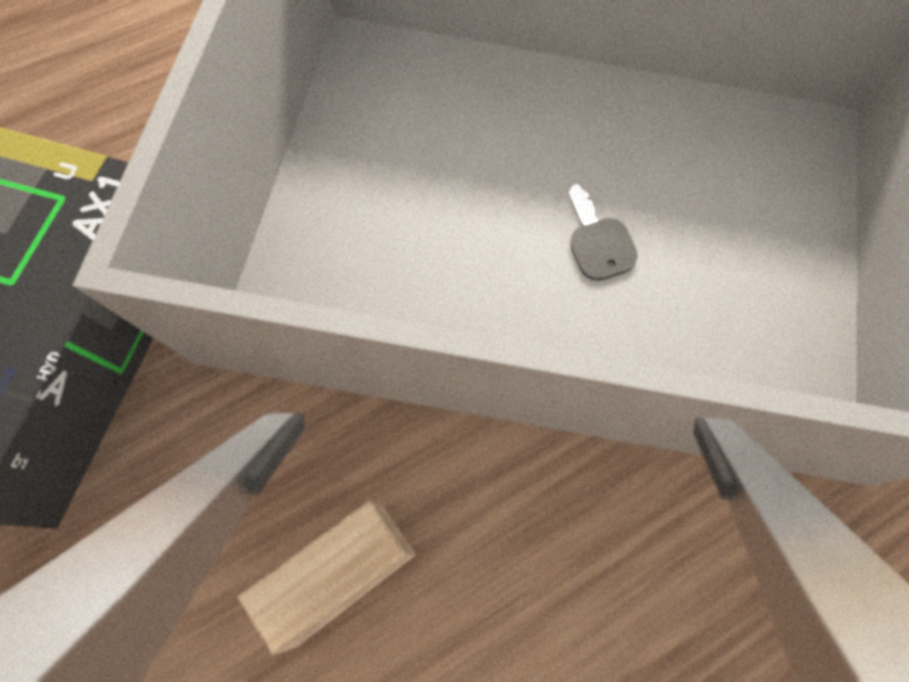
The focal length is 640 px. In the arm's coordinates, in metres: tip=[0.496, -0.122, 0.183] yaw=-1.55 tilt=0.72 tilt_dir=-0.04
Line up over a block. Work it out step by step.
Block: at (325, 577)
Going straight down, the gripper lands at: (501, 482)
Error right in the picture: about -0.059 m
Error up in the picture: about -0.037 m
Picture right, in the arm's axes = (cos(yaw), sin(yaw)) = (cos(-1.55), sin(-1.55)) = (0.021, -1.000)
Picture up, in the arm's axes = (-sin(yaw), cos(yaw)) = (1.000, 0.021)
Move = error right * picture right + error up * picture up = -0.059 * (0.021, -1.000) + (-0.037) * (1.000, 0.021) = (-0.038, 0.058) m
New position = tip + move = (0.496, -0.122) + (-0.038, 0.058) = (0.458, -0.064) m
Length of the move = sqrt((-0.038)^2 + 0.058^2) = 0.069 m
Lined up to begin with (within 0.02 m)? 0.069 >= 0.02, so no
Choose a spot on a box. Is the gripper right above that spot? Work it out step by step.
Box: at (26, 333)
Going straight down, the gripper lands at: (501, 482)
Error right in the picture: about -0.169 m
Error up in the picture: about 0.044 m
Picture right, in the arm's axes = (cos(yaw), sin(yaw)) = (cos(-1.55), sin(-1.55)) = (0.021, -1.000)
Picture up, in the arm's axes = (-sin(yaw), cos(yaw)) = (1.000, 0.021)
Move = error right * picture right + error up * picture up = -0.169 * (0.021, -1.000) + 0.044 * (1.000, 0.021) = (0.040, 0.170) m
New position = tip + move = (0.496, -0.122) + (0.040, 0.170) = (0.536, 0.048) m
Length of the move = sqrt(0.040^2 + 0.170^2) = 0.175 m
Lined up (within 0.02 m)? 0.175 >= 0.02, so no
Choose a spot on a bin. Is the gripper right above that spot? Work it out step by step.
Bin: at (673, 130)
Going straight down, the gripper lands at: (501, 482)
Error right in the picture: about 0.081 m
Error up in the picture: about 0.176 m
Picture right, in the arm's axes = (cos(yaw), sin(yaw)) = (cos(-1.55), sin(-1.55)) = (0.021, -1.000)
Picture up, in the arm's axes = (-sin(yaw), cos(yaw)) = (1.000, 0.021)
Move = error right * picture right + error up * picture up = 0.081 * (0.021, -1.000) + 0.176 * (1.000, 0.021) = (0.178, -0.077) m
New position = tip + move = (0.496, -0.122) + (0.178, -0.077) = (0.674, -0.199) m
Length of the move = sqrt(0.178^2 + (-0.077)^2) = 0.194 m
Lined up (within 0.02 m)? 0.194 >= 0.02, so no
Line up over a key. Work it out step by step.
Key: at (600, 242)
Going straight down, the gripper lands at: (501, 482)
Error right in the picture: about 0.041 m
Error up in the picture: about 0.109 m
Picture right, in the arm's axes = (cos(yaw), sin(yaw)) = (cos(-1.55), sin(-1.55)) = (0.021, -1.000)
Picture up, in the arm's axes = (-sin(yaw), cos(yaw)) = (1.000, 0.021)
Move = error right * picture right + error up * picture up = 0.041 * (0.021, -1.000) + 0.109 * (1.000, 0.021) = (0.110, -0.039) m
New position = tip + move = (0.496, -0.122) + (0.110, -0.039) = (0.606, -0.161) m
Length of the move = sqrt(0.110^2 + (-0.039)^2) = 0.117 m
Lined up to begin with (within 0.02 m)? 0.117 >= 0.02, so no
